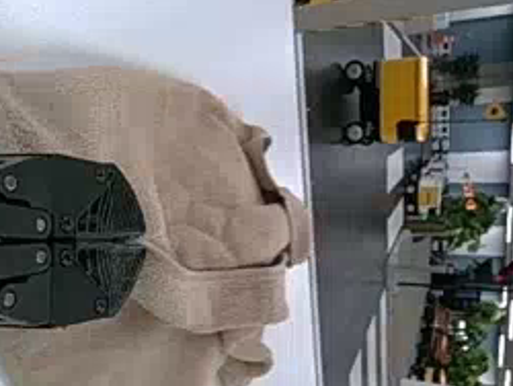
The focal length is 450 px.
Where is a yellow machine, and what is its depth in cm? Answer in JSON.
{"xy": [390, 83], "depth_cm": 388.7}
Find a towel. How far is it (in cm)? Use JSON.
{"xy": [109, 376], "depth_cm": 28.4}
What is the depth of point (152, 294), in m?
0.298
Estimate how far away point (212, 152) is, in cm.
33.4
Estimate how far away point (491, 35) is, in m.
11.878
